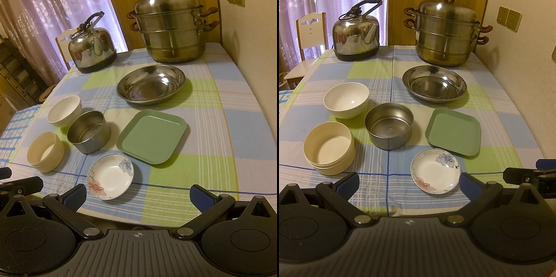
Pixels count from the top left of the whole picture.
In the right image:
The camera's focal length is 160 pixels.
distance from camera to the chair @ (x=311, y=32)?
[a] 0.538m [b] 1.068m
[b]
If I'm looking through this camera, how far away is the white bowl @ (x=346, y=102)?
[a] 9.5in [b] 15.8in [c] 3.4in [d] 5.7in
[b]
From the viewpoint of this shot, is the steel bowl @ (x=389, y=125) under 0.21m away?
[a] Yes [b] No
[b]
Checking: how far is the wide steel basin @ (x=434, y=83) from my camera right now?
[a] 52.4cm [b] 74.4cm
[a]
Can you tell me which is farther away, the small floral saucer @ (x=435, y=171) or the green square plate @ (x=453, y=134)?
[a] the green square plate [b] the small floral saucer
[a]
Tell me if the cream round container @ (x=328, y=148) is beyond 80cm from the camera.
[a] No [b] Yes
[a]
